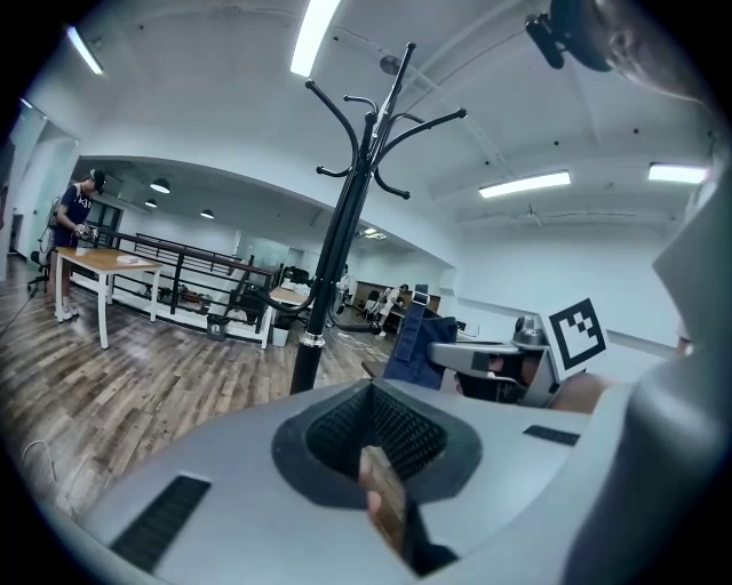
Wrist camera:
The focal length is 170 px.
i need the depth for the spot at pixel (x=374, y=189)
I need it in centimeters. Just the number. 257.6
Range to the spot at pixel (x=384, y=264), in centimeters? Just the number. 491.1
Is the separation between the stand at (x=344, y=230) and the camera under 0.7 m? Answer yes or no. Yes.
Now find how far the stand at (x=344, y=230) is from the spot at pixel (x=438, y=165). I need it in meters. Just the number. 2.902
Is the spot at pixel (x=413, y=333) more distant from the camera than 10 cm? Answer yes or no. Yes.
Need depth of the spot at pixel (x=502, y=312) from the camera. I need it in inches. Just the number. 102.1
